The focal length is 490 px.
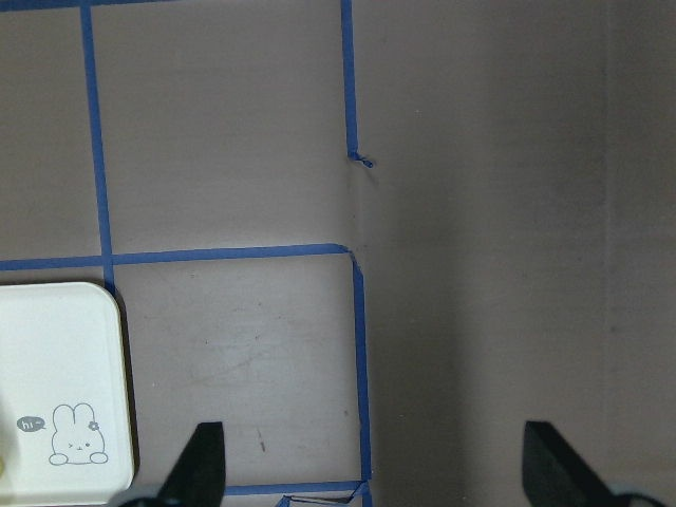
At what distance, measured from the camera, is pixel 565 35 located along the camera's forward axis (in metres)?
0.447

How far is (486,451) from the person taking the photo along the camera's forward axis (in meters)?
0.486

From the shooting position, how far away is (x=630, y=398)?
481mm

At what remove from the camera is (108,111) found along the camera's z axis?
456 millimetres

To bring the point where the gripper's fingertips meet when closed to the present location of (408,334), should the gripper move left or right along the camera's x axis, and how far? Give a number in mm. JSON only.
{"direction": "right", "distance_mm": 53}

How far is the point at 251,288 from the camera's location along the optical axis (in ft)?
1.548

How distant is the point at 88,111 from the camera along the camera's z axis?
0.456 metres

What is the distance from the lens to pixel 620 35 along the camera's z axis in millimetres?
447

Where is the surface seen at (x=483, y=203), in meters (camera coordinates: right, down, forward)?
(0.135, -0.049, 0.463)

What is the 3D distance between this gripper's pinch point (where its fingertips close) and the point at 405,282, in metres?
0.316

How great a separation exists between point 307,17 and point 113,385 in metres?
0.395

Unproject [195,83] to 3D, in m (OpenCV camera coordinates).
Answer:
(-0.134, -0.159, 0.453)

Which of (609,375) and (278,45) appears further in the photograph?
(609,375)

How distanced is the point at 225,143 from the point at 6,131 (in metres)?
0.206

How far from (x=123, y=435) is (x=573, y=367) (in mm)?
447

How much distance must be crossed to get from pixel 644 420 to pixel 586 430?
58 mm

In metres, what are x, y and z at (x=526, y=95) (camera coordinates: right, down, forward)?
(0.172, -0.148, 0.453)

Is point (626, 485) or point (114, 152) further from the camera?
point (626, 485)

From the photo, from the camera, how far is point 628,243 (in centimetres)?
46.6

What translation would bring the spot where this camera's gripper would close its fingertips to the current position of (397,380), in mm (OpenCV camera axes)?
(43, 65, 320)

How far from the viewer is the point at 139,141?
458 mm

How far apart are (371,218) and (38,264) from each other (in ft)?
1.058

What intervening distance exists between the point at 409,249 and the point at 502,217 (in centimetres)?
9.3

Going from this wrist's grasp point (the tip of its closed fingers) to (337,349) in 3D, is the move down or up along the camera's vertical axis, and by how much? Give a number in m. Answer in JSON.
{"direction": "down", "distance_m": 0.034}

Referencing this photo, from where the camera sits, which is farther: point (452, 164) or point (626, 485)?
point (626, 485)
